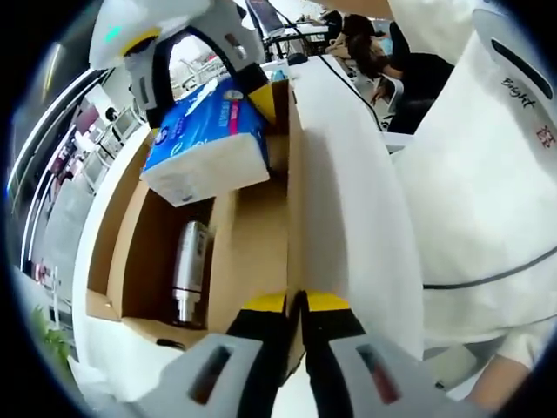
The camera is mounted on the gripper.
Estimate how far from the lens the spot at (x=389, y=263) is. 16.0cm
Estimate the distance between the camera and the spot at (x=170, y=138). 11.1cm
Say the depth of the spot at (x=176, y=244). 19.4cm
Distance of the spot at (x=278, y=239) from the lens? 20.0cm
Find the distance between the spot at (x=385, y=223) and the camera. 18.1cm
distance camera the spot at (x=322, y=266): 17.7cm
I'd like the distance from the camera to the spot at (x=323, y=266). 17.6cm
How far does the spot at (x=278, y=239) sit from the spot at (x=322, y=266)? 5.6cm
